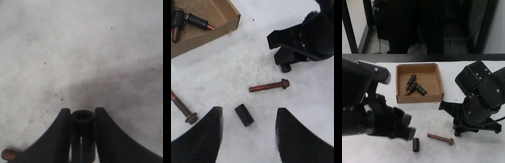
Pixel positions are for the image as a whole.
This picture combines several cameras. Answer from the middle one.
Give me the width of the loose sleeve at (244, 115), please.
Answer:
0.7 inches.
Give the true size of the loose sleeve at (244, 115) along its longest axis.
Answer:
1.4 inches.
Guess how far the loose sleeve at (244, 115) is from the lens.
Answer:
10.4 inches.
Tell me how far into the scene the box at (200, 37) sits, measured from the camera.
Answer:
11.7 inches.
